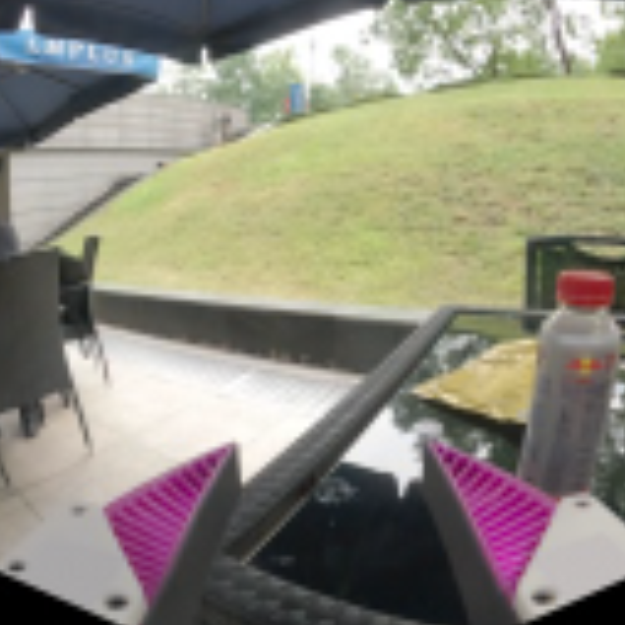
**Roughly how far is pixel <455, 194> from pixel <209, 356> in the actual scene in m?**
2.5 m

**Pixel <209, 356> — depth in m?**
2.8 m

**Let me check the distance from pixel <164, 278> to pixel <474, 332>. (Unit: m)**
4.1 m

